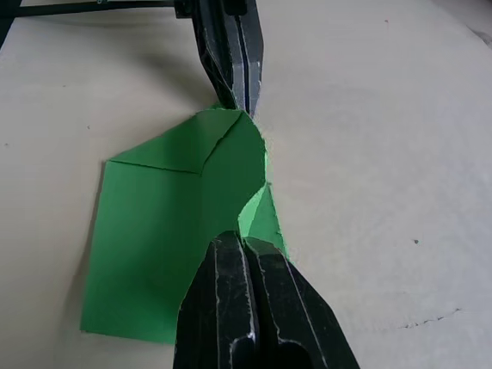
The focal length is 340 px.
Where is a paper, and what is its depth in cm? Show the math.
Pixel: (190, 185)
Edges: (97, 213), (281, 237)
Span in pixels = sqrt((281 - 97)^2 + (237 - 213)^2) = 186 px
True span ≈ 7.5 cm
Distance = focal length * true span / span in pixels = 340 * 7.5 / 186 = 13.7 cm
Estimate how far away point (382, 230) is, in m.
0.15
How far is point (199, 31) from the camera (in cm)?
17.2
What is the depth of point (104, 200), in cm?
13.7
